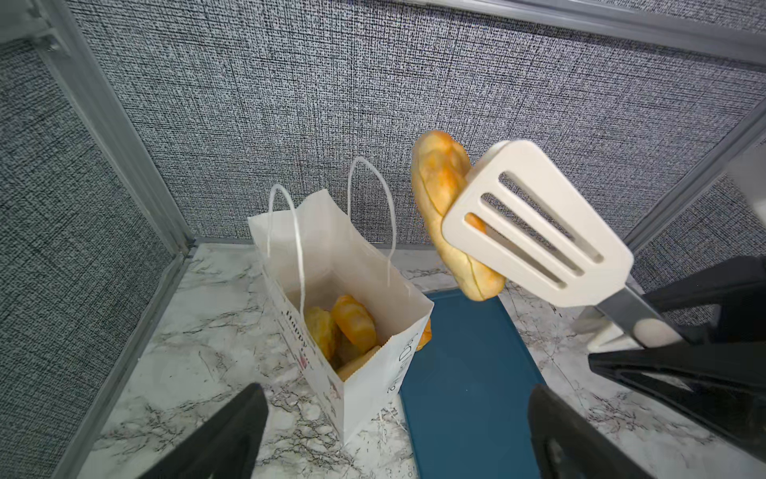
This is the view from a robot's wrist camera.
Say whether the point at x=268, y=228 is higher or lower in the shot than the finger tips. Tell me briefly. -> In the shot, the point at x=268, y=228 appears higher than the finger tips.
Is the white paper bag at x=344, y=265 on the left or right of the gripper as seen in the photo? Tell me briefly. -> Confirmed: left.
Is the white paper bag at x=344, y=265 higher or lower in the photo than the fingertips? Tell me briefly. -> The white paper bag at x=344, y=265 is higher in the photo.
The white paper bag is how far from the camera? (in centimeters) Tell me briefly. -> Approximately 42.8cm.
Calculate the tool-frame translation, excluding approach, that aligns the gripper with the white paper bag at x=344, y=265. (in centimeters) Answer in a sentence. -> Move 7.5cm to the left and 13.1cm down.
